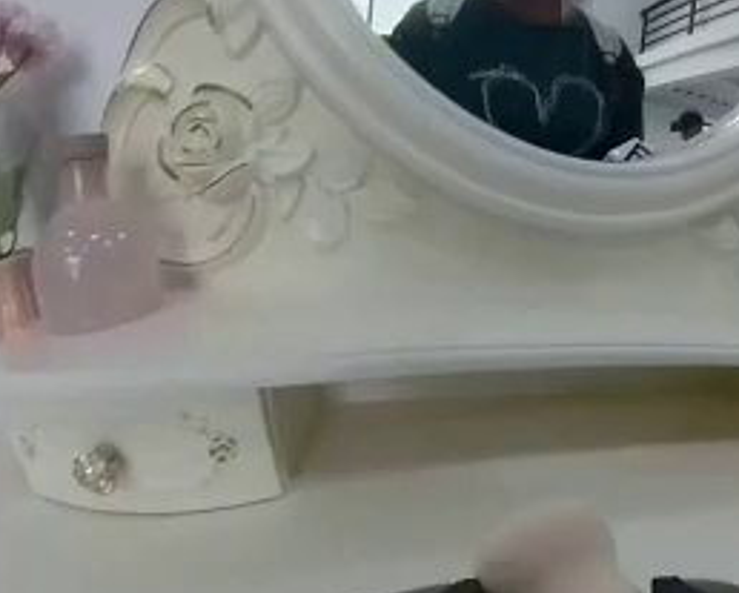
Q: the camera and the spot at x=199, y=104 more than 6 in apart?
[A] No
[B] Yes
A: [B]
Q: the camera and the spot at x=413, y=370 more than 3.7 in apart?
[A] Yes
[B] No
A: [A]
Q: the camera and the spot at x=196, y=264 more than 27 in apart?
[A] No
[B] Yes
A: [A]
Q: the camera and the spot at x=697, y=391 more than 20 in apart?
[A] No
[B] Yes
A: [A]
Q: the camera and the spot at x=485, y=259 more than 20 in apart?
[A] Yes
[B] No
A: [B]
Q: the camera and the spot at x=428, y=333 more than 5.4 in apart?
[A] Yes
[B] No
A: [A]
